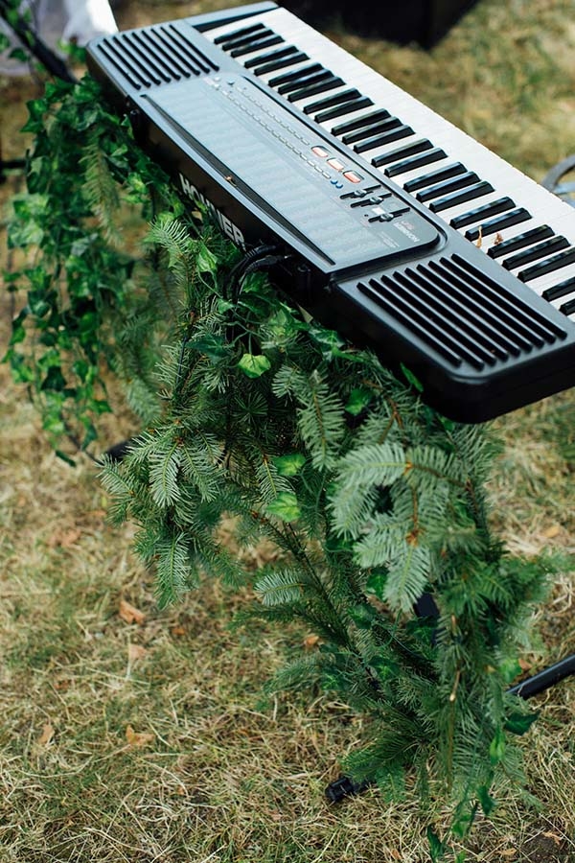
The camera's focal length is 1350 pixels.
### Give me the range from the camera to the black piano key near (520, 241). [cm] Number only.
146.0

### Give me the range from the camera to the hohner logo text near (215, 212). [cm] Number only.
159.3

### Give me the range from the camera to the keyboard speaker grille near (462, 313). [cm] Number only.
136.3

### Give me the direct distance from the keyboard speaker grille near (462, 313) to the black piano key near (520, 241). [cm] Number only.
15.1

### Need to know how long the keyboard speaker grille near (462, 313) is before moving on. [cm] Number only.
20.2

